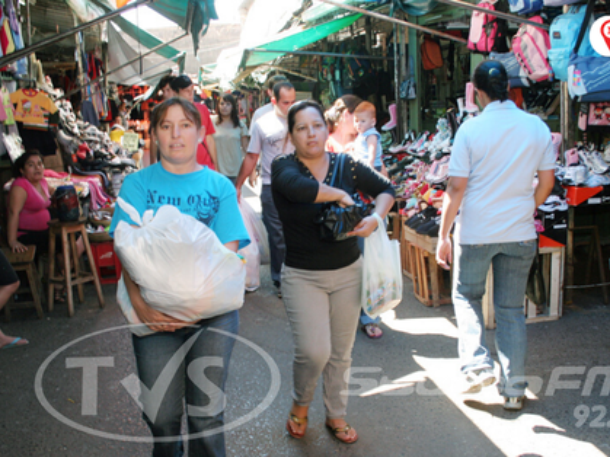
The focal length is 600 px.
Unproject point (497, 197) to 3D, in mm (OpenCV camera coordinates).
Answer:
(1149, -187, 3536)

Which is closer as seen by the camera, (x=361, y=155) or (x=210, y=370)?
(x=210, y=370)

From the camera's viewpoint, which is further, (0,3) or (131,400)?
(0,3)

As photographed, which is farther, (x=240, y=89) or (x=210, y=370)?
(x=240, y=89)

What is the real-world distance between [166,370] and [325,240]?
3.24 ft

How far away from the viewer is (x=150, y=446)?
11.5ft

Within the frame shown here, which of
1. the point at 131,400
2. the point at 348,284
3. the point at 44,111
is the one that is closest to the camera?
the point at 348,284

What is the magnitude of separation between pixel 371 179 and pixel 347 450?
4.87ft

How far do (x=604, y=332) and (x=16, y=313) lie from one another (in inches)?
222

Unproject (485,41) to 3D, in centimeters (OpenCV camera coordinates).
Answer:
(214, -222, 703)

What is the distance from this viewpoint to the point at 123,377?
4537mm

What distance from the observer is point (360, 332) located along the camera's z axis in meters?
5.27

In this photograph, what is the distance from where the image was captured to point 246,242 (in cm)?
270

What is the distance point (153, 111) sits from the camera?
8.69 ft

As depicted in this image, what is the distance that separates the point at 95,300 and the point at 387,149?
517cm

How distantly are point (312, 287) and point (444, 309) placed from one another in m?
3.12

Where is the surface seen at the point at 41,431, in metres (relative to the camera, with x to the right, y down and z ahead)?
(-1.58, 1.22, 3.75)

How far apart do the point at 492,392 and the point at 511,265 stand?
0.93 metres

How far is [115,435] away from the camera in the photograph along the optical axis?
12.0 feet

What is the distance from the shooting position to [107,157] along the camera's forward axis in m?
9.41

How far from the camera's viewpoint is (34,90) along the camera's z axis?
7.30 metres

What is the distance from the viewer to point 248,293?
6.61 meters

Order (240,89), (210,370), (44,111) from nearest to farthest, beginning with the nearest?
(210,370) → (44,111) → (240,89)
